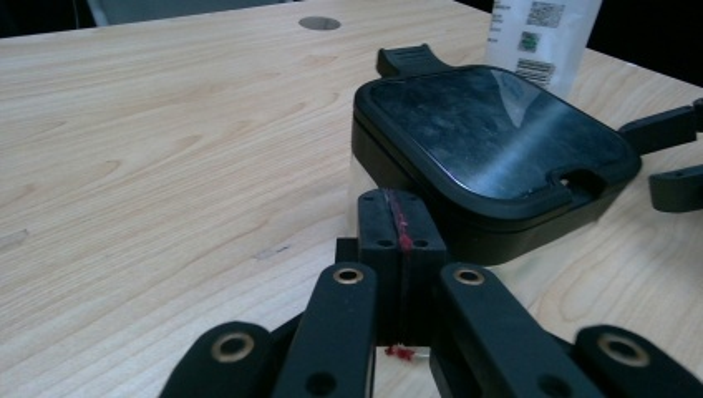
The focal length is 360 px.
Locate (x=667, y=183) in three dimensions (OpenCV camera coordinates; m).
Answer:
(0.161, -0.008, 0.182)

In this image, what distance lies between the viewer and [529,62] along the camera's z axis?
10.39 inches

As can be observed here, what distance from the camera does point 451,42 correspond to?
1.368 ft

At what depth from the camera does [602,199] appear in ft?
0.335

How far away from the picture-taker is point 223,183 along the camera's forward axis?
0.210 metres

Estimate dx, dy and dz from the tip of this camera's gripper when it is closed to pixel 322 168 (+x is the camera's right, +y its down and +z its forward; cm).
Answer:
(-2.8, -2.7, 11.4)

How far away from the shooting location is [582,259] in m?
0.190

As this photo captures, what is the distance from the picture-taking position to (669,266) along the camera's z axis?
191 millimetres

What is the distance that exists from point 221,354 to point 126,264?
0.138m

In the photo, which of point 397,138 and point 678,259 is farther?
point 678,259

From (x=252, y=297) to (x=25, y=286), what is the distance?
0.097 meters

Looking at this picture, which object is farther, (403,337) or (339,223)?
(339,223)

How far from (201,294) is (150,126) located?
0.476 feet

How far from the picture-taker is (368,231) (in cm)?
8.4

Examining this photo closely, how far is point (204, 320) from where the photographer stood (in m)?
0.149

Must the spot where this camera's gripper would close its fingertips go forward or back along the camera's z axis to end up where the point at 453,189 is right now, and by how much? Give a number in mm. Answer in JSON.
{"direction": "back", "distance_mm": 22}

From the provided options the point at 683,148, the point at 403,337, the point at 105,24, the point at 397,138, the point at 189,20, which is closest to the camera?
the point at 403,337

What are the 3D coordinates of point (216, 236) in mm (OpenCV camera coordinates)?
(-68, 19, 181)

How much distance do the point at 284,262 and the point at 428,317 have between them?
106 millimetres

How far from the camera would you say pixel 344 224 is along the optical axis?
195 mm

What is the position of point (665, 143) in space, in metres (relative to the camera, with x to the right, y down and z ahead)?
(0.206, -0.037, 0.235)

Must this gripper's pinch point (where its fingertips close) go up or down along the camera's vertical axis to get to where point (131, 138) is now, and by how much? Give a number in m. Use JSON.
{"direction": "up", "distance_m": 0.047}

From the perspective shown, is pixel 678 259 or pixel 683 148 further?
pixel 683 148

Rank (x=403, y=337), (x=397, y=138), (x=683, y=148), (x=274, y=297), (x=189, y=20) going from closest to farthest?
(x=403, y=337)
(x=397, y=138)
(x=274, y=297)
(x=683, y=148)
(x=189, y=20)

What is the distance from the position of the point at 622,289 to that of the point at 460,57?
0.288 m

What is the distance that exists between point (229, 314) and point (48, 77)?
0.884ft

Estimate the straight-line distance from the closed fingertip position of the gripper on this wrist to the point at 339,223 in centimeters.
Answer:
8.4
